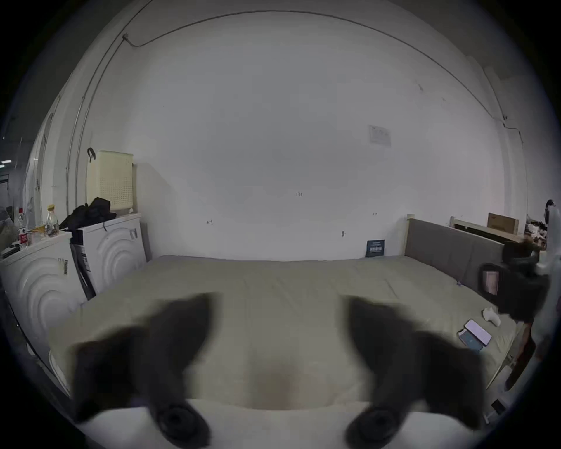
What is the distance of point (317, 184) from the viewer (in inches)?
43.63

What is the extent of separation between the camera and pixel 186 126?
1001 millimetres

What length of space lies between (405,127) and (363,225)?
100.3cm

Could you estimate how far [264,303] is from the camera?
0.64 meters

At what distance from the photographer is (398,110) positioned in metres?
1.00

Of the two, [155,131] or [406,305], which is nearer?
[406,305]

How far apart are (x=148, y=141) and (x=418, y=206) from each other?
7.989ft

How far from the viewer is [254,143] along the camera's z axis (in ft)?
3.44

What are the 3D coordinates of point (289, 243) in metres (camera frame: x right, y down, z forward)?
(0.058, 0.131, 1.170)

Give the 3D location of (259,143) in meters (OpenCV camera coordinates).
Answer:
(-0.149, -0.565, 1.051)

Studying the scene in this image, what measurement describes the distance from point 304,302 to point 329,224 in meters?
0.65

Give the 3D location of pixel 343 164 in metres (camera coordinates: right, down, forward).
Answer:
(0.447, -0.437, 1.088)

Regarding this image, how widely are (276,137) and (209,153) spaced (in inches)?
19.38

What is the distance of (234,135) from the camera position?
3.397 feet

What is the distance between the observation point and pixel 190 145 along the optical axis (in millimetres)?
1033

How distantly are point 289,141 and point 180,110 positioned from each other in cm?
94.0

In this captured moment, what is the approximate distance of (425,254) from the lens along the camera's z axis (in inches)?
33.93

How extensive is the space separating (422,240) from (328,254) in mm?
734

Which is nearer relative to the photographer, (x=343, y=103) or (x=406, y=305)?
(x=406, y=305)

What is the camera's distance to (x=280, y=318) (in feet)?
1.80
